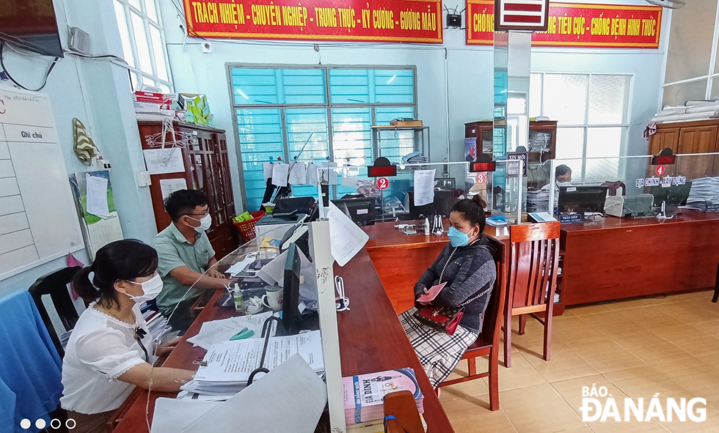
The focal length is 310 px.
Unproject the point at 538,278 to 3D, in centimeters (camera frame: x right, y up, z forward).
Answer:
(113, -39, 195)

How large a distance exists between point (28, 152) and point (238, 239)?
2543 millimetres

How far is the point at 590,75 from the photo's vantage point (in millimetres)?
5262

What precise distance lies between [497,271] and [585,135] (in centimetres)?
534

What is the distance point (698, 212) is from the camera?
2.88 m

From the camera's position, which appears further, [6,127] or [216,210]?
[216,210]

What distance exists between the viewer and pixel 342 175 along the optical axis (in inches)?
104

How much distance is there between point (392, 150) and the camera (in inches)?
193

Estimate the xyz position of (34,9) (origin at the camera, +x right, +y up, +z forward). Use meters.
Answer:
(-1.65, 1.05, 1.56)

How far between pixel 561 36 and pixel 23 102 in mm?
6406

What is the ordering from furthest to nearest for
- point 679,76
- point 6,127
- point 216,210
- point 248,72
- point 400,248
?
point 679,76 > point 248,72 > point 216,210 > point 400,248 > point 6,127

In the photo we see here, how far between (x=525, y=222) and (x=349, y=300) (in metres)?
1.87

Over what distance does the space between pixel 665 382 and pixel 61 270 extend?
3256mm

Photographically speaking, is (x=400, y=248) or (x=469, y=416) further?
(x=400, y=248)

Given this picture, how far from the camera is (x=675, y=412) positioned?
161 cm

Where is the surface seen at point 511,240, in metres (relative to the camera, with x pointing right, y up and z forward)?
(0.94, -0.15, 1.90)

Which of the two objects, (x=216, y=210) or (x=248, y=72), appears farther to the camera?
(x=248, y=72)

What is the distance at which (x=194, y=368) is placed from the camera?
826 mm

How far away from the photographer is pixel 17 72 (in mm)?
1538

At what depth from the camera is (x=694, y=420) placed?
1557 mm

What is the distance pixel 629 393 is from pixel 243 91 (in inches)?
198

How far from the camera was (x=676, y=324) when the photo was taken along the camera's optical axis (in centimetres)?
233

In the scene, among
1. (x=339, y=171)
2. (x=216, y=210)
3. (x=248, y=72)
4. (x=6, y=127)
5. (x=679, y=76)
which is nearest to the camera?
(x=6, y=127)
